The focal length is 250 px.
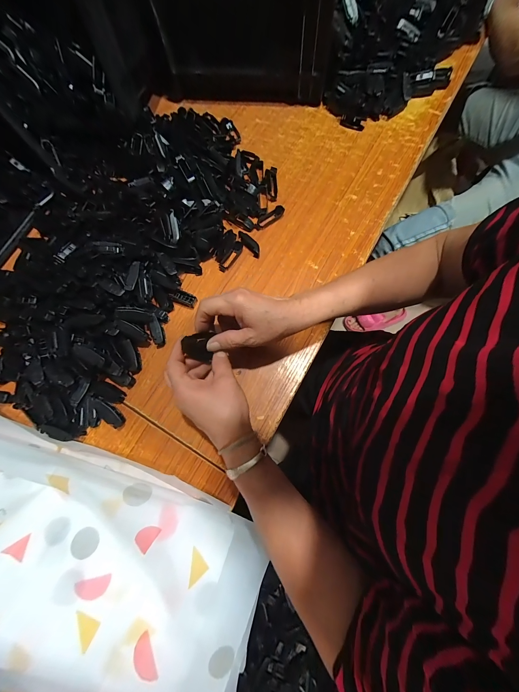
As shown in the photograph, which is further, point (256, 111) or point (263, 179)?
point (256, 111)

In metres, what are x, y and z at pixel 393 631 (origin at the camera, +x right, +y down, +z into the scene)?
(0.101, 0.215, 0.188)

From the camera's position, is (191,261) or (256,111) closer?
(191,261)

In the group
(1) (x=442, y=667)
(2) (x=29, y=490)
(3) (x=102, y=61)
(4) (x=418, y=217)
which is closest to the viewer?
(1) (x=442, y=667)

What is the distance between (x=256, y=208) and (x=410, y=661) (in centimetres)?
53.2

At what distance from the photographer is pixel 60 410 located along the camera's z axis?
33.7 cm

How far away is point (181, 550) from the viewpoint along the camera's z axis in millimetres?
291

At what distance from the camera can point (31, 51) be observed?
16.36 inches

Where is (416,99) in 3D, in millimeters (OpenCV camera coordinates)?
(303, -475, 479)

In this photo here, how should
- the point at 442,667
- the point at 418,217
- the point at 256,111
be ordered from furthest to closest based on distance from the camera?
the point at 418,217 → the point at 256,111 → the point at 442,667

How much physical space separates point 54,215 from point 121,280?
0.233 metres

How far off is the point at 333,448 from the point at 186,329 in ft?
0.954

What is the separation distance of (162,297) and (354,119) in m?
0.491

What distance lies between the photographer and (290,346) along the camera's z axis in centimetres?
38.3

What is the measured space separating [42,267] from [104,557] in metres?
0.420

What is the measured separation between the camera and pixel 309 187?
453 mm

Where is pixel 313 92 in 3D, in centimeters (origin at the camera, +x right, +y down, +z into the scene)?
(10.7, -49.8, 48.9)

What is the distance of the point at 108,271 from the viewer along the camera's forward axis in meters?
0.366

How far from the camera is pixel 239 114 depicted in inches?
20.40

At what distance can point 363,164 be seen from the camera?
0.453 metres

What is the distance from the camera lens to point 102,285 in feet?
1.171

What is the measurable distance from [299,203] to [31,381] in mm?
504

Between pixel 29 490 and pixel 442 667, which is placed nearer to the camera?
pixel 442 667
